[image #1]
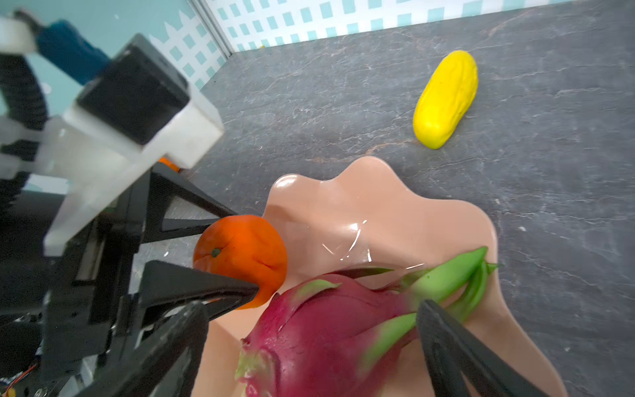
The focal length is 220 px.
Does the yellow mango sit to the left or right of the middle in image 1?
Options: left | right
right
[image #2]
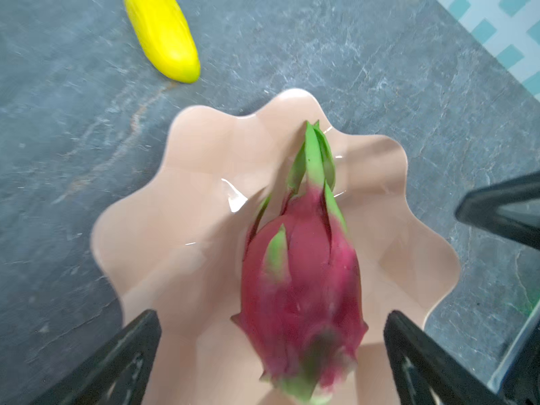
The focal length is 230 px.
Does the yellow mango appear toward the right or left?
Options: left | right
left
